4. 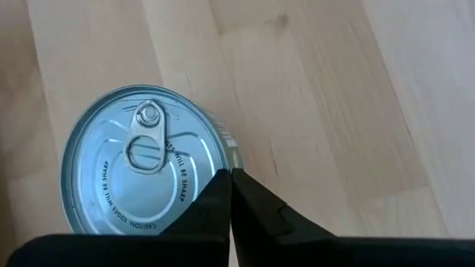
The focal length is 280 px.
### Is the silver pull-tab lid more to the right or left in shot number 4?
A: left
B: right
A

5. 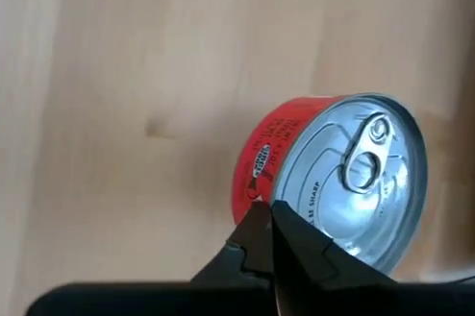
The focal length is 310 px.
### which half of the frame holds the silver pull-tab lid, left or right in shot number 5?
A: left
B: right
B

